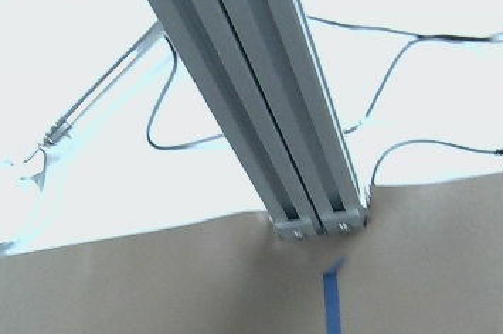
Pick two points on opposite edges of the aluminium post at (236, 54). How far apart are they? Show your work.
Actual span ≈ 6.4 cm
Edge pixels: (192, 79), (305, 16)
Span in the image = sqrt((305 - 192)^2 + (79 - 16)^2) = 129 px
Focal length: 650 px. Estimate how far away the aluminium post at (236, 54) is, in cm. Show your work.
Distance = focal length * actual span / span in the image = 650 * 6.4 / 129 = 32.2 cm
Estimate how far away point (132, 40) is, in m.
0.820
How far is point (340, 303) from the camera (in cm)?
45.1
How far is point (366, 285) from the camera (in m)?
0.450
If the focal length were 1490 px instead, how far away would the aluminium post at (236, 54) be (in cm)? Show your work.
Distance = focal length * actual span / span in the image = 1490 * 6.4 / 129 = 73.9 cm
